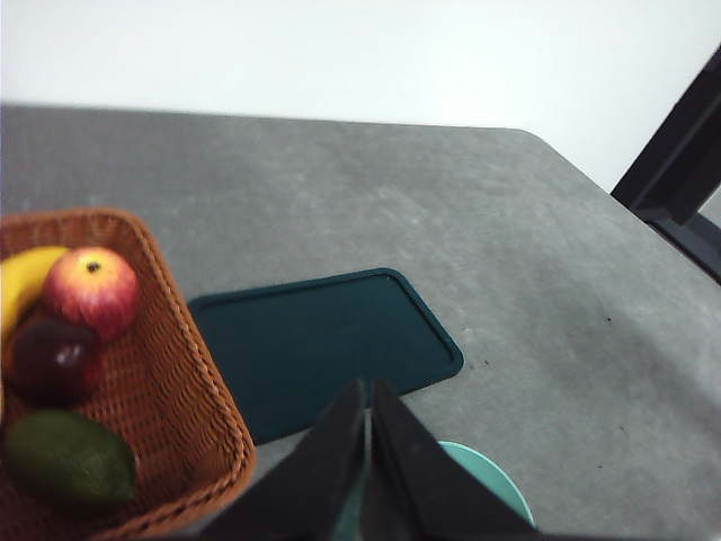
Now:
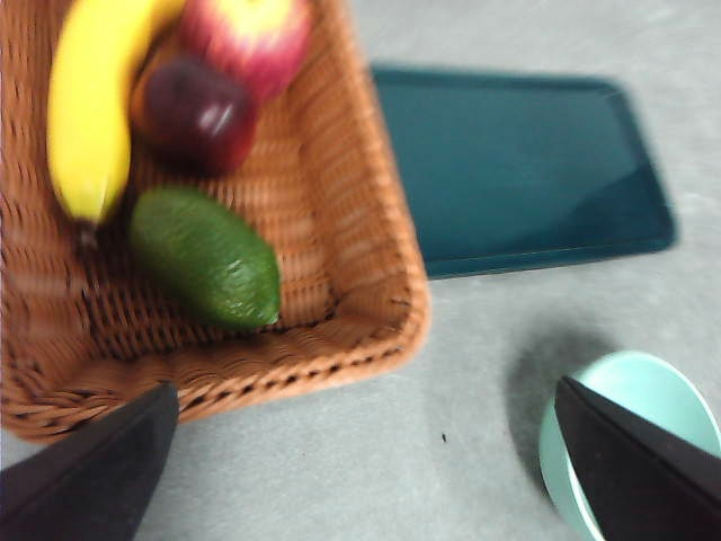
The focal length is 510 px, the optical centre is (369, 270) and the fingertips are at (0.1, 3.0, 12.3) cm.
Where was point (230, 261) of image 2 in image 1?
[86, 451]
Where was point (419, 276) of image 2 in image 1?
[240, 427]
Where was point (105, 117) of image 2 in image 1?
out of view
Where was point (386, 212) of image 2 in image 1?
[209, 390]
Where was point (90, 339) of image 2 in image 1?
out of view
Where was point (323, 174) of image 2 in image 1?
[163, 380]
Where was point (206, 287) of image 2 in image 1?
[67, 475]
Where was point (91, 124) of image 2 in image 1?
out of view
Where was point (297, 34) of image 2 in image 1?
[129, 287]
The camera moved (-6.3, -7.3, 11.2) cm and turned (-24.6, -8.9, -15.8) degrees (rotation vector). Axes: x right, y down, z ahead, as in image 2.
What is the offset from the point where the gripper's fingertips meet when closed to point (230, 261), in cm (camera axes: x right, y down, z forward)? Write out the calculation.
Match in image 1: (86, 451)
Lens distortion: small
Without the rotation = (86, 451) rotated by (24.6, 8.9, 15.8) degrees = (182, 158)
Disparity in y = 158 − 261 = -103 px
Pixels from centre = 158 − 270 = -112 px
Depth = (focal length × move down − pixels from centre × move ahead) / disparity = (510 × (-7.3) − (-112) × 11.2) / (-103) = (-3723 − (-1254.4)) / (-103) = -2468.6 / (-103) = 24.0 cm
Right of the camera = (x − centre x) × depth / focal length = (230 − 369) × 24.0 / 510 = -6.5 cm
Down from the camera = (y − centre y) × depth / focal length = (261 − 270) × 24.0 / 510 = -0.4 cm
Offset = (right, down, depth) − fingertips = (-6.5, -0.4, 24.0) − (0.1, 3.0, 12.3) = (-6.6, -3.4, 11.7) cm
Is that point where the fingertips would close? no
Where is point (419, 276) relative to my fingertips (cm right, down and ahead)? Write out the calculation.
Match in image 1: (240, 427)
Lens distortion: small
Without the rotation = (240, 427) rotated by (24.6, 8.9, 15.8) degrees = (318, 176)
Disparity in x = 318 − 419 = -101 px
Pixels from centre = 318 − 369 = -51 px
Depth = (focal length × move right − pixels from centre × move ahead) / disparity = (510 × (-6.3) − (-51) × 11.2) / (-101) = (-3213 − (-571.2)) / (-101) = -2641.8 / (-101) = 26.2 cm
Right of the camera = (x − centre x) × depth / focal length = (419 − 369) × 26.2 / 510 = 2.6 cm
Down from the camera = (y − centre y) × depth / focal length = (276 − 270) × 26.2 / 510 = 0.3 cm
Offset = (right, down, depth) − fingertips = (2.6, 0.3, 26.2) − (0.1, 3.0, 12.3) = (2.5, -2.7, 13.9) cm
Is that point where the fingertips would close? no
